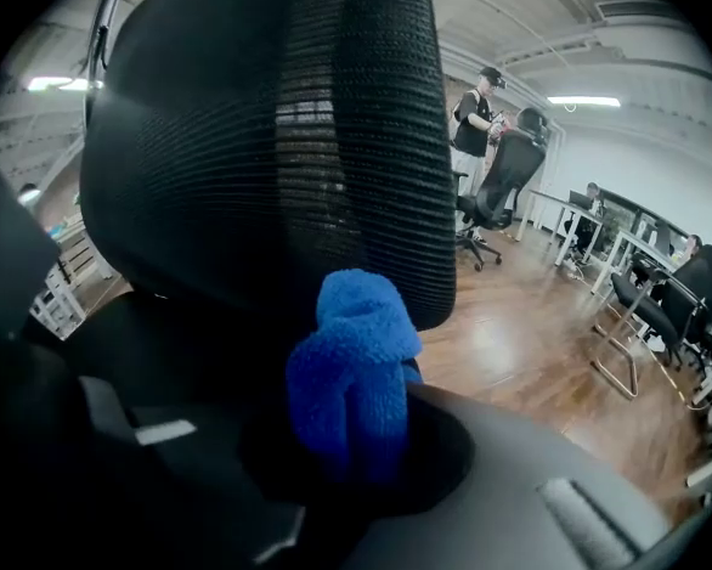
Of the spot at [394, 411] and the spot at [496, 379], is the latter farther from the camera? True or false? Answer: True.
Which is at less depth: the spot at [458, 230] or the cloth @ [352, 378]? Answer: The cloth @ [352, 378].
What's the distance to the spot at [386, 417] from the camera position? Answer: 6.2 centimetres.
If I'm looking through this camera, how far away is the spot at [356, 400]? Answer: 6.4 centimetres.
